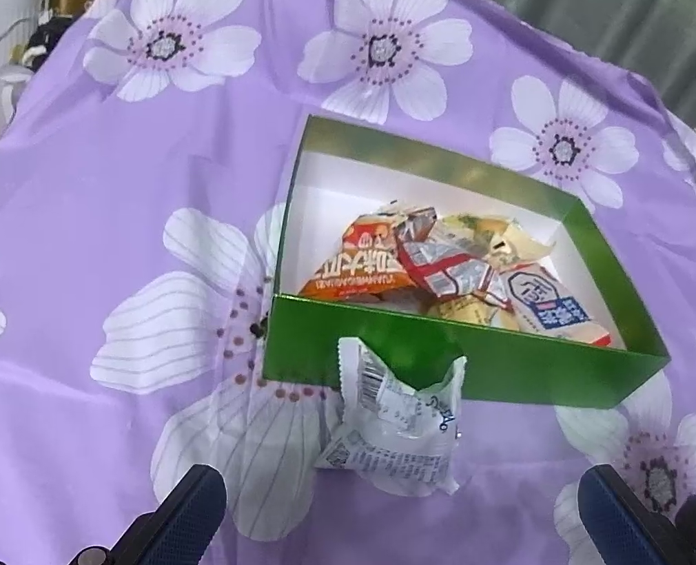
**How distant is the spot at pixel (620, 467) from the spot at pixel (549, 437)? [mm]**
67

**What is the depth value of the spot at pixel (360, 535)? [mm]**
177

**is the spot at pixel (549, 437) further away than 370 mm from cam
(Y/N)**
N

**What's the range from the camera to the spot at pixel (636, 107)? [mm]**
501

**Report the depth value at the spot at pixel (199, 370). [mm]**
220

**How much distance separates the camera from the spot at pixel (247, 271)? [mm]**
279

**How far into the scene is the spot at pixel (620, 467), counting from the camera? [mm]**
237

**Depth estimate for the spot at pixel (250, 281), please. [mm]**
274

